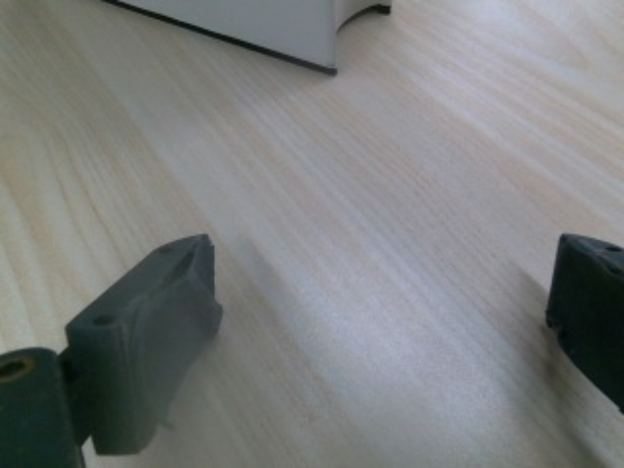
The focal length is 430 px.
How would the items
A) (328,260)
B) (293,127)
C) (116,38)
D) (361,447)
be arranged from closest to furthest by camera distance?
(361,447) < (328,260) < (293,127) < (116,38)

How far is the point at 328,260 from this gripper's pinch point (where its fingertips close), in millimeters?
13

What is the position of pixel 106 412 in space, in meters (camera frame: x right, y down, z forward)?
(-0.031, 0.027, 0.067)

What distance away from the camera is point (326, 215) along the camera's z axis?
118 millimetres

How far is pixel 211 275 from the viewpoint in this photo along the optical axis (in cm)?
10.2

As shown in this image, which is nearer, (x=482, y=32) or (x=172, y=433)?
(x=172, y=433)

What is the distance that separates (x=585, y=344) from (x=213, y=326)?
79 mm

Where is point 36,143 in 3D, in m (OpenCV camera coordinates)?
(-0.085, -0.028, 0.138)

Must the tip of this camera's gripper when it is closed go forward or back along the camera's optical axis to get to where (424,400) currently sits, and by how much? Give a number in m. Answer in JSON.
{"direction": "back", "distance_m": 0.018}

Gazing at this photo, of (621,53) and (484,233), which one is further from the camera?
(621,53)

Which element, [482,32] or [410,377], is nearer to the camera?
[410,377]

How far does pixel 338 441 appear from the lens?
91 mm

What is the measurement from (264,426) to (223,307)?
30mm

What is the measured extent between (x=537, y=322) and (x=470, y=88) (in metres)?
0.080

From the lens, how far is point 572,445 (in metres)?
0.086

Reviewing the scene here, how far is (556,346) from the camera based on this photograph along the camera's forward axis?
9.6 centimetres

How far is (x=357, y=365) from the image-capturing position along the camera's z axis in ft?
0.321

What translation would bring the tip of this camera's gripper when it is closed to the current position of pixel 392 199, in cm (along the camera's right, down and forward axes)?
(0.5, -1.6, 0.7)

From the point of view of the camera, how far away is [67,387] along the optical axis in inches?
2.56

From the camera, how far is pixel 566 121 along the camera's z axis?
128 mm

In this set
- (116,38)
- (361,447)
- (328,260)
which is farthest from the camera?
(116,38)

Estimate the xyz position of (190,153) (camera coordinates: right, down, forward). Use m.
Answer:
(-0.037, -0.025, 0.132)

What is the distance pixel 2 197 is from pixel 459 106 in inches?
5.50

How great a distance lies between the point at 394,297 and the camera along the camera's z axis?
105 mm

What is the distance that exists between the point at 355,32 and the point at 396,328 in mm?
110

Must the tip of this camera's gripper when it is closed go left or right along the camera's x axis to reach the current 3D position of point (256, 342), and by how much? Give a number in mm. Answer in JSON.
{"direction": "left", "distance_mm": 31}
